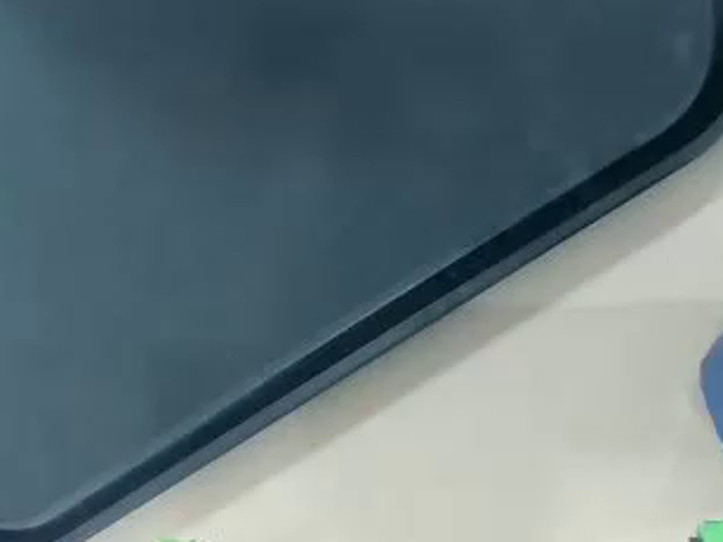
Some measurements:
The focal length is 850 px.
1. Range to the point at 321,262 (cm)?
It's 26.3 cm away.
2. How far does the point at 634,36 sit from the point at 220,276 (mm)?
Somewhere around 152 mm.
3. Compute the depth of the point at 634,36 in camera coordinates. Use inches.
Its depth is about 10.1 in.
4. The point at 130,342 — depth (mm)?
272 mm or so.
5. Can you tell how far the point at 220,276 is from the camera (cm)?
Estimated at 26.9 cm.
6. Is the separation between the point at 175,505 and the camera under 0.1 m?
No
